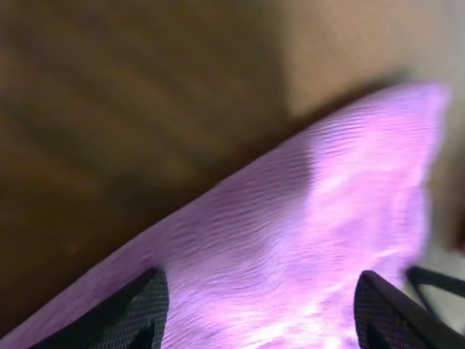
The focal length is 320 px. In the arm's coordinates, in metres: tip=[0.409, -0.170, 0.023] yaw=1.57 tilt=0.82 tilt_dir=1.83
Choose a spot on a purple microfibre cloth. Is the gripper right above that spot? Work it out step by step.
Purple microfibre cloth: pixel (263, 251)
Going straight down, the gripper lands at: (207, 257)
Gap right in the picture ≈ 0.026 m
Gap up in the picture ≈ -0.006 m
Picture right, in the arm's axes = (cos(yaw), sin(yaw)) = (cos(1.57), sin(1.57)) = (0.001, 1.000)
Picture up, in the arm's axes = (-sin(yaw), cos(yaw)) = (-1.000, 0.001)
Move = gap right × picture right + gap up × picture up = 0.026 × (0.001, 1.000) + (-0.006) × (-1.000, 0.001) = (0.006, 0.026) m
Goal = tip + move = (0.409, -0.170) + (0.006, 0.026) = (0.415, -0.144) m
Distance to move = √(0.006² + 0.026²) = 0.027 m
Lined up (within 0.02 m)? 0.027 ≥ 0.02, so no
